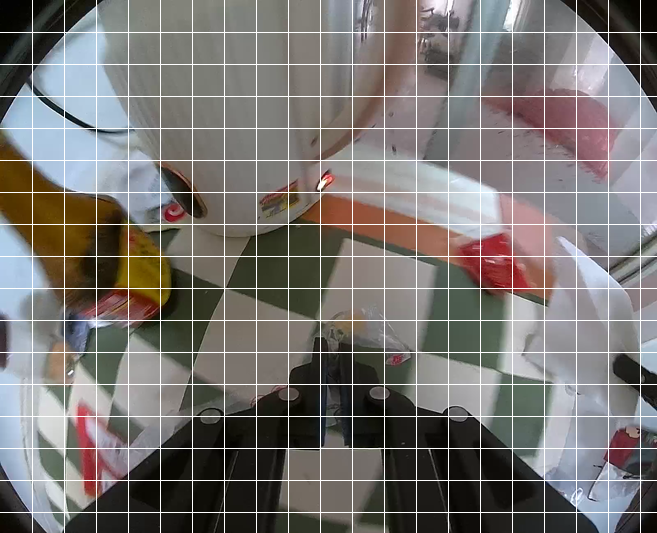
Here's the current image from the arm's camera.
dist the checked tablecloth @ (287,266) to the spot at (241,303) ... 1.9 inches
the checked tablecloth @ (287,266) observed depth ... 8.3 inches
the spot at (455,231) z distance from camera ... 9.0 inches
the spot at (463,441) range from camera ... 2.2 inches
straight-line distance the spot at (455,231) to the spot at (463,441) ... 8.4 inches
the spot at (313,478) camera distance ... 5.7 inches
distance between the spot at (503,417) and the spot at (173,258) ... 13.5 inches
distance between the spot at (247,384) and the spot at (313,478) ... 3.5 inches
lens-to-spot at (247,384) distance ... 6.7 inches
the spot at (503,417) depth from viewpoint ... 6.2 inches
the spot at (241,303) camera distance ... 7.8 inches
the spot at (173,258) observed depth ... 8.4 inches
